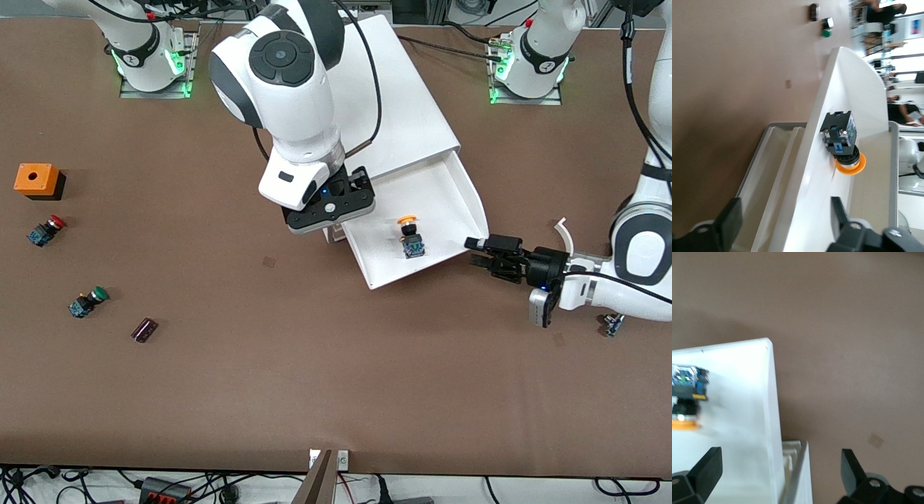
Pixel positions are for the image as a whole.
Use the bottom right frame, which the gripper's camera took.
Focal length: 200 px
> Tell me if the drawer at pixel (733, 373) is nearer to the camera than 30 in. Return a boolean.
true
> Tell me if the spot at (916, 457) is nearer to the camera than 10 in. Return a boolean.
false
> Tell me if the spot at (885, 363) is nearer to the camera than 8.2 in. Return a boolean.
false
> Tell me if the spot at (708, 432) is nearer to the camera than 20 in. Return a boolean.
true
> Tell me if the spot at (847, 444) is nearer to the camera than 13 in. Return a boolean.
false
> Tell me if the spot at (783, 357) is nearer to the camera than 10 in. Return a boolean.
false
